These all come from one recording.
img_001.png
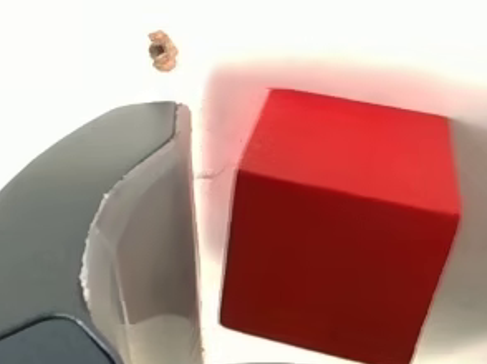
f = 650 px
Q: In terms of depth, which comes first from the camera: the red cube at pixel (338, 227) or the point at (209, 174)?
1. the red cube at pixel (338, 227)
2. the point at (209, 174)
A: 1
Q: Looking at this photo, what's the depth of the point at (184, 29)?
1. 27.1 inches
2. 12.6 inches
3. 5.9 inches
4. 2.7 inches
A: 3
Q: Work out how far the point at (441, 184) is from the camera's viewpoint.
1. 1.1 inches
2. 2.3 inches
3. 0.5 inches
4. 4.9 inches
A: 4
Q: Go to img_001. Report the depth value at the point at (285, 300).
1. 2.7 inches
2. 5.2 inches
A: 2
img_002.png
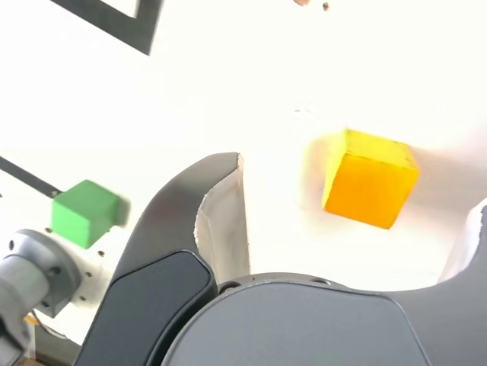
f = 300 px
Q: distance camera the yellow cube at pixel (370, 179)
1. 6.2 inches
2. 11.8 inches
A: 1
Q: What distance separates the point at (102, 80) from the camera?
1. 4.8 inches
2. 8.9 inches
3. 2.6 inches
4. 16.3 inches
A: 2
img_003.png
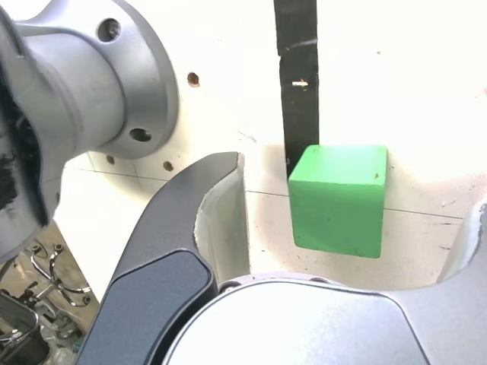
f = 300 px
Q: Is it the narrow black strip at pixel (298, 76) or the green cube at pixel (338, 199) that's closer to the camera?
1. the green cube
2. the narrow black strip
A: 1
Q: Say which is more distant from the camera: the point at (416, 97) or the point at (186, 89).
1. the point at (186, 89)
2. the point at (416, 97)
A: 1
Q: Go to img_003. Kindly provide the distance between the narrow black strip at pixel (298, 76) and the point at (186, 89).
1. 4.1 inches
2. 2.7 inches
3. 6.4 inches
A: 2
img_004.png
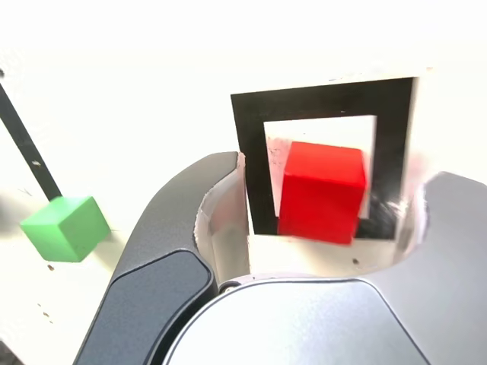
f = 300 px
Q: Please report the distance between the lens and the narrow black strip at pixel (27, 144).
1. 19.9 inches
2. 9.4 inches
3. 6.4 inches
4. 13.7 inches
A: 2
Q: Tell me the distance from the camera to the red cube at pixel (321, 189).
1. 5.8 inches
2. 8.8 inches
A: 1
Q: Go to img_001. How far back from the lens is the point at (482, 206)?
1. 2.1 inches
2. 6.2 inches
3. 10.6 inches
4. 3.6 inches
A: 2
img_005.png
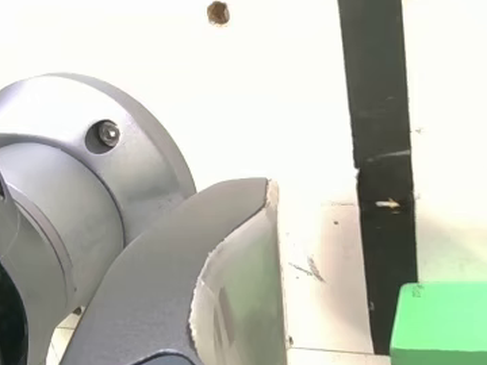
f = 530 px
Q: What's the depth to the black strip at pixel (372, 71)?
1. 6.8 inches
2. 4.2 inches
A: 1
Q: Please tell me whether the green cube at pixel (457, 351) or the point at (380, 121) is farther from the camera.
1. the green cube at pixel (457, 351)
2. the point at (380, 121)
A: 2
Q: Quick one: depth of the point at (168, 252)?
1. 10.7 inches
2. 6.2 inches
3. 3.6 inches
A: 3
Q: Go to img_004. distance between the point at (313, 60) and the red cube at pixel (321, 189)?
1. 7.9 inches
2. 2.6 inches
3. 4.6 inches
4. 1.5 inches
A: 2
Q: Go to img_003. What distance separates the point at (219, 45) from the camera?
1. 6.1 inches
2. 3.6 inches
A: 1
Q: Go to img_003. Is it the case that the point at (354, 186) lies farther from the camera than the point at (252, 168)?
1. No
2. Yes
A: 1
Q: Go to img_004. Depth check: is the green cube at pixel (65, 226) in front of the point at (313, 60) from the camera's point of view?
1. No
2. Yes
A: 1
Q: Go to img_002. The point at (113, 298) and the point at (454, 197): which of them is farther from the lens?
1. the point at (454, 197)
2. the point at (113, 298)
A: 1
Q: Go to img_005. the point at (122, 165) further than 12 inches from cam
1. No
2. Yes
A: 1
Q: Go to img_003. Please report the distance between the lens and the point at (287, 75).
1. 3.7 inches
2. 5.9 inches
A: 2
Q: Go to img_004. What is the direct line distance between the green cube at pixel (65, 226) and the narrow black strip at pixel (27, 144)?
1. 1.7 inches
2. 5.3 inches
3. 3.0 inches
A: 3
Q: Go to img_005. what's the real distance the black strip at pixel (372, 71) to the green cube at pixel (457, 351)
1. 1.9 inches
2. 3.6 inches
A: 2
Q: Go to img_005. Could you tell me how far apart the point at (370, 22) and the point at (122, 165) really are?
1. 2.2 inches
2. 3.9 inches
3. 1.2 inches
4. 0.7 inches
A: 2
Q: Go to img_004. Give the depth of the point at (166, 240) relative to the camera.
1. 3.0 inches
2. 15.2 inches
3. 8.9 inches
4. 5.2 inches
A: 1
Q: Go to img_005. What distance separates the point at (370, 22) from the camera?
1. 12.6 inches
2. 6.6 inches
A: 2
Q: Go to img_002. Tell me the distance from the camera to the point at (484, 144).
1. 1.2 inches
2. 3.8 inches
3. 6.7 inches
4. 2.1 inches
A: 3
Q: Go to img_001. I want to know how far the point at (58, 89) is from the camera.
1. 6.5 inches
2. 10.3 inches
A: 1
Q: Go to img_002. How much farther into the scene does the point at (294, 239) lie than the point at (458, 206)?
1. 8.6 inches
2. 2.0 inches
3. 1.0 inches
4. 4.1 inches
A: 2
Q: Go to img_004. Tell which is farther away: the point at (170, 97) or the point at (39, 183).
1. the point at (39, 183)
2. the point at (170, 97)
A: 1
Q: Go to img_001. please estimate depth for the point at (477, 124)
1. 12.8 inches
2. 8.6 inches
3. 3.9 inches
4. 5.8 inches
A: 4
